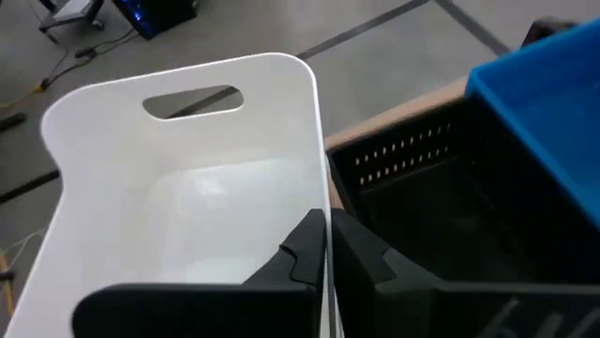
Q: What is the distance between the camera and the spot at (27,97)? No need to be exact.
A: 228 centimeters
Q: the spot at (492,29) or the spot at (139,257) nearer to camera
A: The spot at (139,257)
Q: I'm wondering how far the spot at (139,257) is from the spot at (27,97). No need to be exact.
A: 294 centimeters
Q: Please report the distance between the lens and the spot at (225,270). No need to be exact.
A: 19 centimeters
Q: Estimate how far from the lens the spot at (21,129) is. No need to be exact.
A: 209 centimeters
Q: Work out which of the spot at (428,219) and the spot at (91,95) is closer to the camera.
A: The spot at (91,95)
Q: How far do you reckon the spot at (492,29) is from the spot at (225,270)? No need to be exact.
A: 186 centimeters
